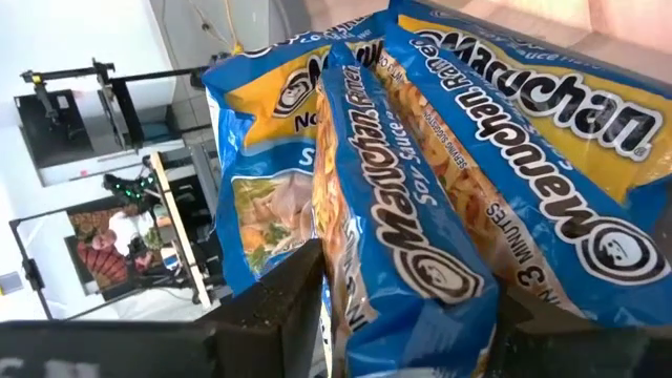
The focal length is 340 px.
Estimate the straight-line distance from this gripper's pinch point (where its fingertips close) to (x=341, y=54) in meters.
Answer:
0.084

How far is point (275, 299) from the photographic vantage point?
66 millimetres

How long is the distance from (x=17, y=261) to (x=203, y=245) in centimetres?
195.9

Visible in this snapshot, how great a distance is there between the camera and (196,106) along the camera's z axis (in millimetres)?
3281

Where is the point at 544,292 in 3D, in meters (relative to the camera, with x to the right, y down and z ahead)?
(0.049, 0.024, 0.080)

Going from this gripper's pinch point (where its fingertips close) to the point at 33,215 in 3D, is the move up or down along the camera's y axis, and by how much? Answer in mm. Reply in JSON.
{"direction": "down", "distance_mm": 189}

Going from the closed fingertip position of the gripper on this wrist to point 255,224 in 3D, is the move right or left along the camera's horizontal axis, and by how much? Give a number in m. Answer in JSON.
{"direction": "left", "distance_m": 0.046}

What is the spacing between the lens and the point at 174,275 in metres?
2.814

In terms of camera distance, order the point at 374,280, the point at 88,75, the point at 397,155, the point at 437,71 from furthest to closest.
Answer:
the point at 88,75
the point at 437,71
the point at 397,155
the point at 374,280

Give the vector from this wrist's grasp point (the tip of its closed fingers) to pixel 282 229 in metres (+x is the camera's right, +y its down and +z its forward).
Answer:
(-0.034, -0.004, 0.033)

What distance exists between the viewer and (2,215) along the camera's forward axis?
2995mm

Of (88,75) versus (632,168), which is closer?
(632,168)

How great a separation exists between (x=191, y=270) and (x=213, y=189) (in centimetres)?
64.1

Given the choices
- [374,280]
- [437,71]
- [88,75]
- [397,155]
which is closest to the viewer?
[374,280]

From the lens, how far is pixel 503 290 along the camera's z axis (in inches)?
2.77

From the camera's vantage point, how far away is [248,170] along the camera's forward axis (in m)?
0.145

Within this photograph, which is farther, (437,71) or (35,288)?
(35,288)

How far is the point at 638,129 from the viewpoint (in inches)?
4.01

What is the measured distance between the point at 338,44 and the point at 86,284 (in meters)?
3.836

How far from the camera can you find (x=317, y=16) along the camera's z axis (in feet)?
0.899

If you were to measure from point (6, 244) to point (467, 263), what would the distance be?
13.933 ft

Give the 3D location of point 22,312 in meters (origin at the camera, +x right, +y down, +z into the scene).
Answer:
(-2.917, 1.102, 3.105)

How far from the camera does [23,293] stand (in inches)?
122.20

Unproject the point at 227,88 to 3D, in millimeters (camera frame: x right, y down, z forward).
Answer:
(-45, -42, 137)

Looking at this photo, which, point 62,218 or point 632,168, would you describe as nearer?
point 632,168

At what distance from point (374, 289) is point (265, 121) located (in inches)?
3.91

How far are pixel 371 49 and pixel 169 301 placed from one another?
3.775 meters
